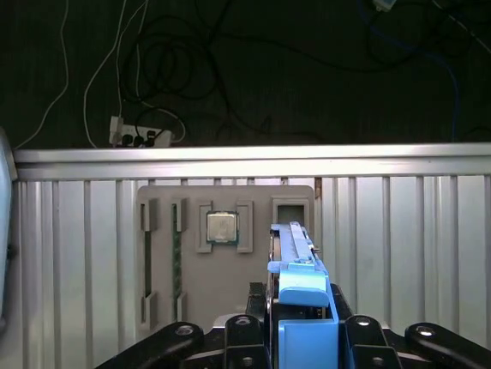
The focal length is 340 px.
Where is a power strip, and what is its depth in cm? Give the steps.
Location: (118, 129)
Endpoints: (109, 130), (171, 137)
Size in the image = sqrt((171 - 109)**2 + (137 - 130)**2) = 62 px
True size ~ 23.1 cm
Depth = focal length * true size / size in the image = 340 * 23.1 / 62 = 126.7 cm
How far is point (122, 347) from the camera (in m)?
0.405
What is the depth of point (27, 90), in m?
1.270
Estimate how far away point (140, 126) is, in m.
1.251
